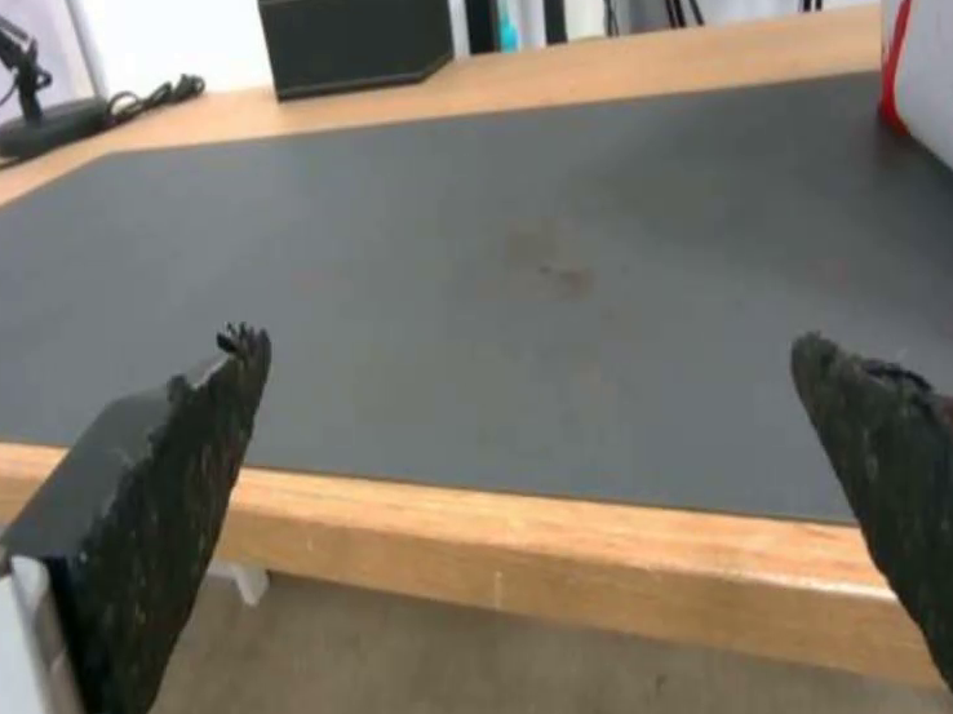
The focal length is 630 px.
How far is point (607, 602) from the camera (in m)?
0.199
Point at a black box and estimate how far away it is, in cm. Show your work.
Pixel: (371, 27)
Edge pixels: (269, 51), (448, 14)
Apparent size = √((448 − 269)² + (51 − 14)²) = 183 px
Actual size ≈ 22.4 cm
Depth = focal length × actual size / apparent size = 630 × 22.4 / 183 = 77.1 cm
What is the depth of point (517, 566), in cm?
20.7
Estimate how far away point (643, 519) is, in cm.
20.2
